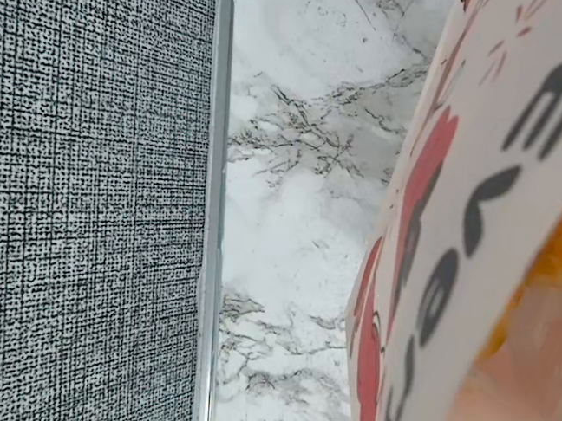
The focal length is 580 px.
[INFO] the spot at [1, 348] depth (mm): 394
[INFO] the spot at [458, 355] vs the spot at [45, 217] farther: spot at [45, 217]
[INFO] the spot at [502, 135] depth (from camera) (mm): 83
[INFO] the spot at [255, 93] distance from lens (mm): 421
[INFO] distance from the spot at [458, 355] to the spot at [502, 135] (mm): 31
[INFO] the spot at [40, 36] distance from viewpoint (mm): 394
[INFO] the spot at [199, 143] depth (mm): 511
